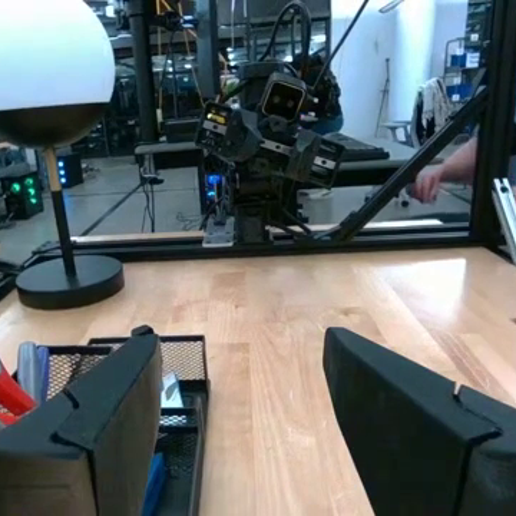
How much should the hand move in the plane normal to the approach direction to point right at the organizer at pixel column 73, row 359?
left: 8.9 cm; down: 10.1 cm
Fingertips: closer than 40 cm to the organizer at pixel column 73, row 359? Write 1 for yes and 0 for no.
1
